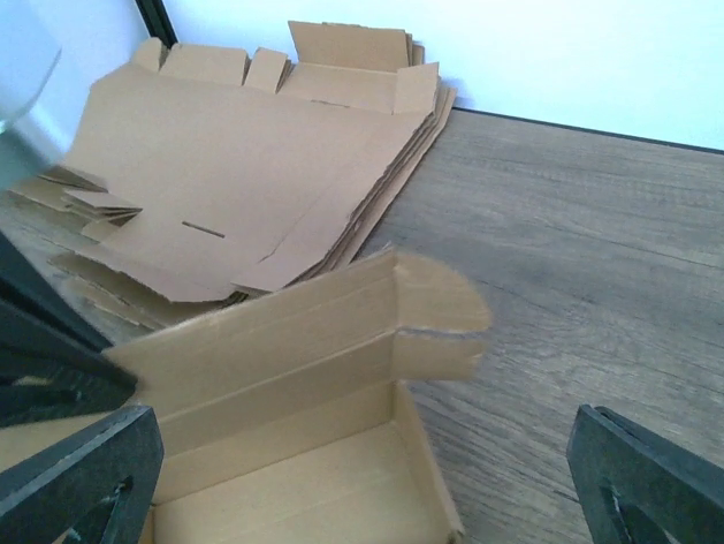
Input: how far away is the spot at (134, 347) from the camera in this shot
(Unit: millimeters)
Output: 153 millimeters.
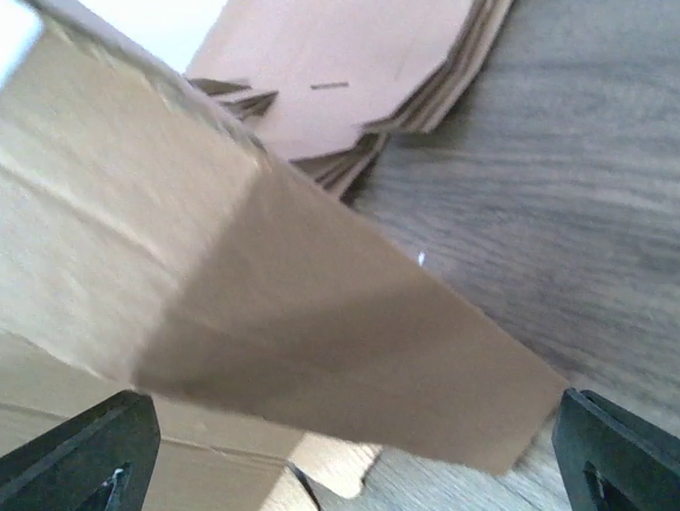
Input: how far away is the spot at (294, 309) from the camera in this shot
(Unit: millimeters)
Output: 95 millimeters.
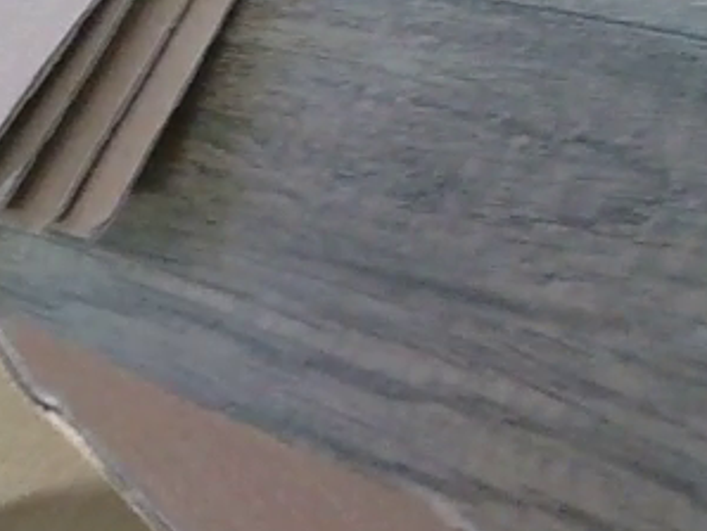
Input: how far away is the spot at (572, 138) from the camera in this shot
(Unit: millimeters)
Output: 151 millimeters.
